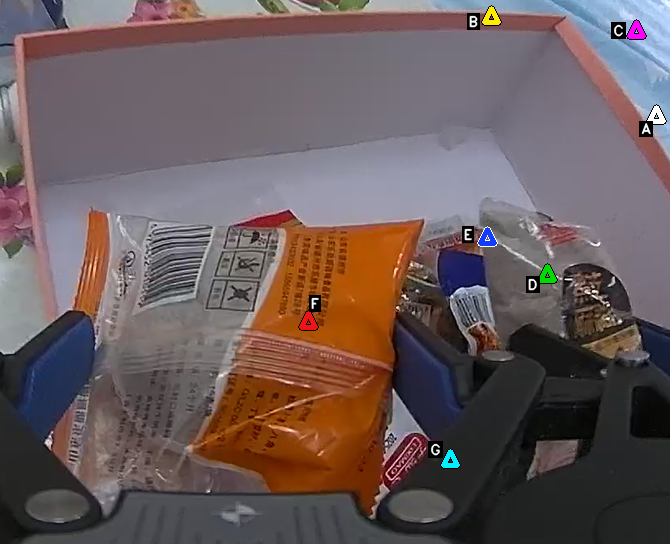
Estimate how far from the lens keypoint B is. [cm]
around 33.1 cm
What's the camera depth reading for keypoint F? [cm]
around 13.8 cm
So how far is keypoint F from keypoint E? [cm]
around 9.8 cm
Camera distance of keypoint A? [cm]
around 54.1 cm
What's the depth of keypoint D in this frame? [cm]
around 21.2 cm
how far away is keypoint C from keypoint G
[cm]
around 70.6 cm
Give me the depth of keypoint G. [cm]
around 7.6 cm
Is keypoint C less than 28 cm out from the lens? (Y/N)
N
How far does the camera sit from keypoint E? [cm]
around 21.2 cm
